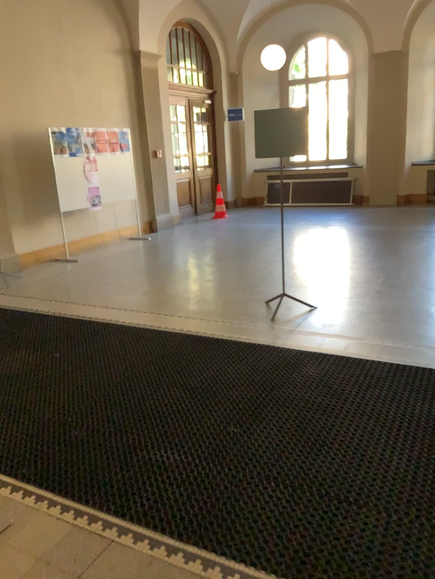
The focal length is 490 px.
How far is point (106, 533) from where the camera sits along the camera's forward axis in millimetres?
2006

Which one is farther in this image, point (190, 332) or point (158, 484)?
point (190, 332)

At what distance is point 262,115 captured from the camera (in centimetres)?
423

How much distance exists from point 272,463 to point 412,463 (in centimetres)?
67

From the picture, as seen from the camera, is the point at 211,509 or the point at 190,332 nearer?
the point at 211,509

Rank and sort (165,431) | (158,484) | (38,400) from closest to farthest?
(158,484), (165,431), (38,400)

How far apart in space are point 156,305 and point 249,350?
1.48 metres

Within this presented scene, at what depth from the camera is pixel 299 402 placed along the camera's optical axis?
2.93m

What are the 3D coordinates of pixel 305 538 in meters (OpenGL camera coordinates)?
(0.35, -1.01, -1.93)

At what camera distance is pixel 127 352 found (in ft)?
12.6

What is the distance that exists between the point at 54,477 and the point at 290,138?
125 inches

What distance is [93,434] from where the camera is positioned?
2.71 m

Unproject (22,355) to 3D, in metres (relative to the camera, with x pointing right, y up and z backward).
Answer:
(-1.56, -0.58, -3.90)

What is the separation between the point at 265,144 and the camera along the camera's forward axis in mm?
4297

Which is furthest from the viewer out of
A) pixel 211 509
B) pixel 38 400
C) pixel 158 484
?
pixel 38 400

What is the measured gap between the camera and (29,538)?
2006 millimetres

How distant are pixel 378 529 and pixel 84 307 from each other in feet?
12.2

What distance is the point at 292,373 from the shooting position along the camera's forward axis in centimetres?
333

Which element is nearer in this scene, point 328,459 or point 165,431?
point 328,459

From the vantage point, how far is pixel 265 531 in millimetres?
1974

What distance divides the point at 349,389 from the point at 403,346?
0.85m

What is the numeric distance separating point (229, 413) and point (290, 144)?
8.04 ft

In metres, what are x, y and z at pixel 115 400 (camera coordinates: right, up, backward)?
(-0.64, -0.74, -3.08)
